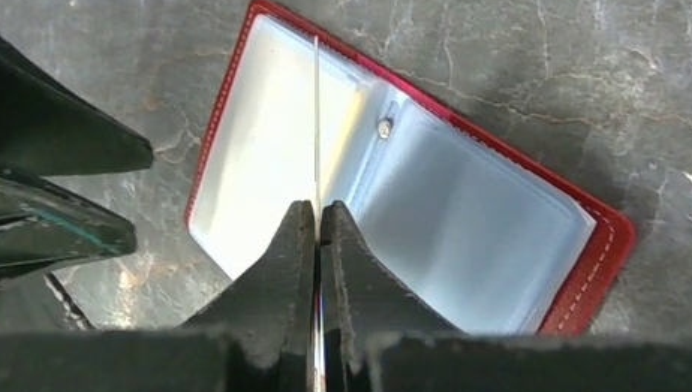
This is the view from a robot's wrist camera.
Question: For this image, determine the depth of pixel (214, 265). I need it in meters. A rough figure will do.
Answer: 0.28 meters.

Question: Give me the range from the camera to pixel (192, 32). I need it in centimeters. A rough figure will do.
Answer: 28 centimeters.

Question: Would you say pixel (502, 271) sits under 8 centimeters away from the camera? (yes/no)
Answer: No.

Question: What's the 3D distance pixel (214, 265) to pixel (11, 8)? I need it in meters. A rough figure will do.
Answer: 0.28 meters.

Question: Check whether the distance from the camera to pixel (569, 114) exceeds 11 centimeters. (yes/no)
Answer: Yes.

